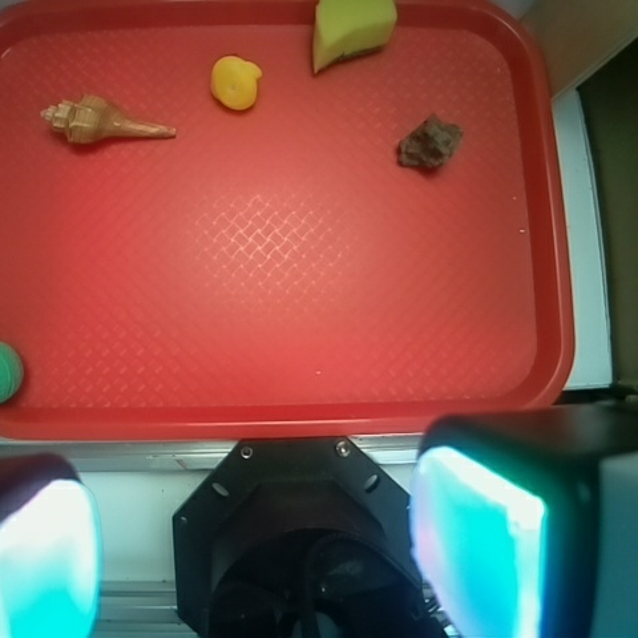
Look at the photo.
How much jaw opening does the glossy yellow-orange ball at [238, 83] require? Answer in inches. ~1.2 in
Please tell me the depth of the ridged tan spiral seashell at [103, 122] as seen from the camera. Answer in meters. ~0.283 m
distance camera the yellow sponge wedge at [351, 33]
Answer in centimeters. ~27.9 cm
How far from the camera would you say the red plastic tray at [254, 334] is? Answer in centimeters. ~29.2 cm
